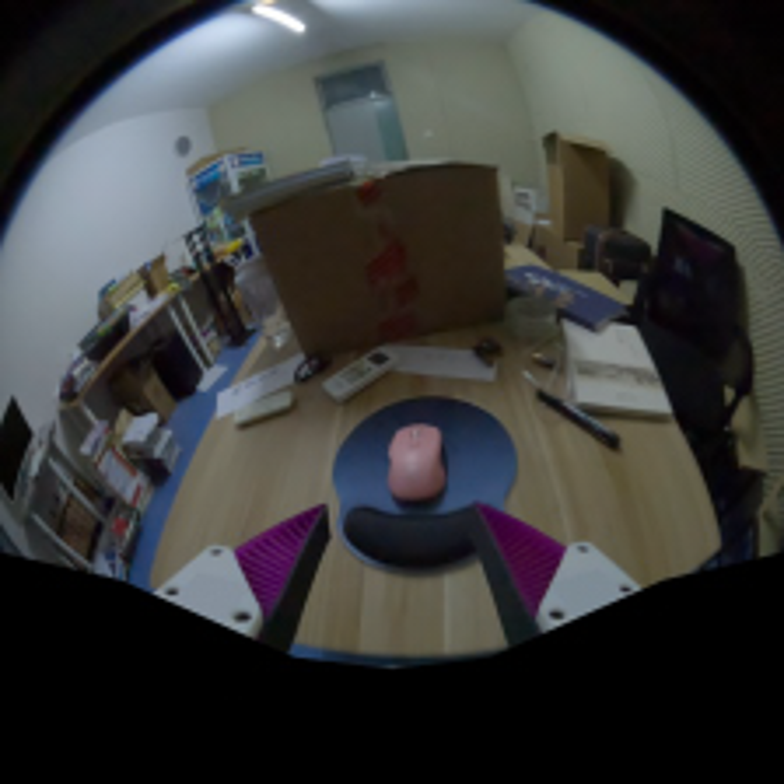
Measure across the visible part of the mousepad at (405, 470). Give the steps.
True size ≈ 22.2 cm
Opposite edges: (340, 496), (504, 433)
Apparent size = sqrt((504 - 340)^2 + (496 - 433)^2) = 176 px
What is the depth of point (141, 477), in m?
1.260
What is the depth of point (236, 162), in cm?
222.2
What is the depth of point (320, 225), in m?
0.429
